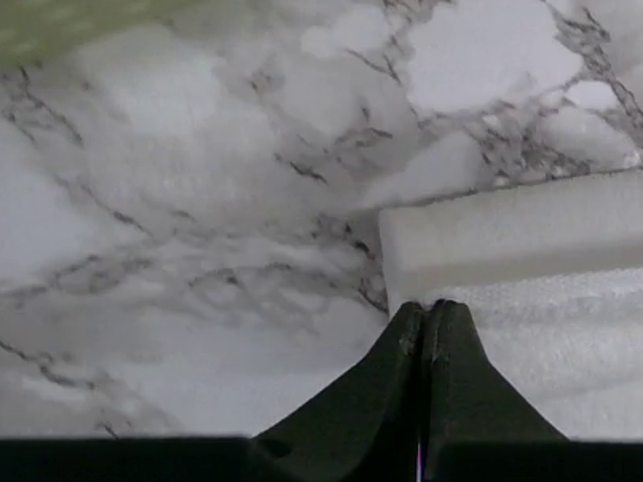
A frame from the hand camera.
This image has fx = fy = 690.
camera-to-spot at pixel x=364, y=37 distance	215 mm
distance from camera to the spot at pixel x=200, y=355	223 mm
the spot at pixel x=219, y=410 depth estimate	224 mm
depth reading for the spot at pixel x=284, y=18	215 mm
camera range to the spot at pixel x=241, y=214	220 mm
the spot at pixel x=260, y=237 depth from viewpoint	220 mm
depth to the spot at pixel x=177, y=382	224 mm
